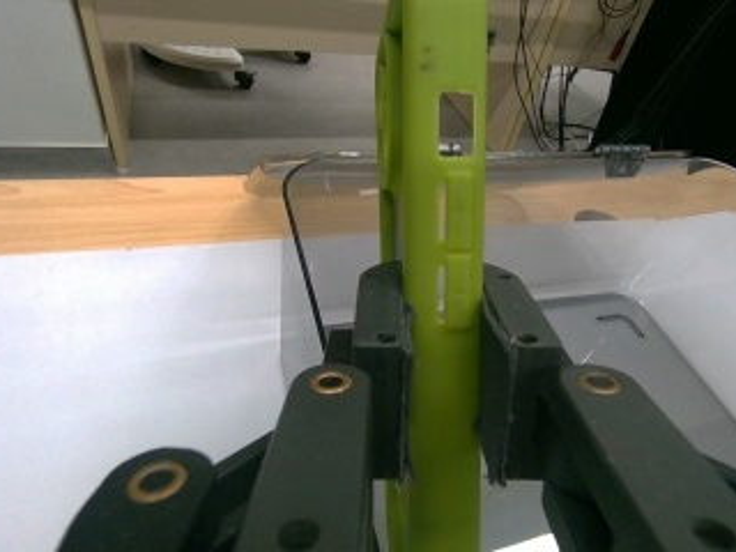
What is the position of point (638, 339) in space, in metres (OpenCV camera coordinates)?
(0.159, 0.037, 0.286)

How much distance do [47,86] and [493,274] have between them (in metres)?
1.357

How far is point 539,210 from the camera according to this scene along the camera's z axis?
0.816 ft

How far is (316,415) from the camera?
0.065 metres

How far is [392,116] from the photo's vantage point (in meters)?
0.102

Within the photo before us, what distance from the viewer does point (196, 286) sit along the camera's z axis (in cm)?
26.7

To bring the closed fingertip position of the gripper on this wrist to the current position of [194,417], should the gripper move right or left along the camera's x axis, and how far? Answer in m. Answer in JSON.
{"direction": "left", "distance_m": 0.087}

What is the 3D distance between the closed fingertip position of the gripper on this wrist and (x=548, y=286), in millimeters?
218

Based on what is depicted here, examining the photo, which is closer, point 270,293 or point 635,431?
point 635,431

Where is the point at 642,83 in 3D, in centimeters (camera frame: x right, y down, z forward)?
(74.0, -51.7, 130.8)

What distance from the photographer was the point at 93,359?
0.745 ft

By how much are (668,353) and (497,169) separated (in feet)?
0.526

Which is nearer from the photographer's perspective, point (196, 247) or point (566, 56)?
point (196, 247)

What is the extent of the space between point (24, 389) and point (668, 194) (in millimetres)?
323

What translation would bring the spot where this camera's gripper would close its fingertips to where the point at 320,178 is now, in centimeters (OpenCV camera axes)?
(-3.2, -4.5, 8.1)

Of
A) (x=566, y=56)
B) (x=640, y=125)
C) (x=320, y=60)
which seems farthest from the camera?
(x=320, y=60)

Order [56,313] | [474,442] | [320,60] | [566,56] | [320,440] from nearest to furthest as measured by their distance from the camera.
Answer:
[320,440]
[474,442]
[56,313]
[566,56]
[320,60]

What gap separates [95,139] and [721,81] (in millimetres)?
1594

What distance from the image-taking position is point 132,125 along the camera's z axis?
150.3 cm

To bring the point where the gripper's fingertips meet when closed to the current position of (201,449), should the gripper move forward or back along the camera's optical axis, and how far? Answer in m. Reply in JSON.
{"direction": "forward", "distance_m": 0.092}

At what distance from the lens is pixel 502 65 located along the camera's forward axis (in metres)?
1.555

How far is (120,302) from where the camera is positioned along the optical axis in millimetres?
252

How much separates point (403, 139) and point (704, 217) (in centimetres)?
24.1

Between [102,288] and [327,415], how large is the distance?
0.231 meters

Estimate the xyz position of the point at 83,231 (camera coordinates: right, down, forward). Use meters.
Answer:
(-0.174, -0.027, 0.310)

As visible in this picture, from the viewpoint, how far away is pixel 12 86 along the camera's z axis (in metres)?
1.131

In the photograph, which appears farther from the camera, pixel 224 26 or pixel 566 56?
pixel 566 56
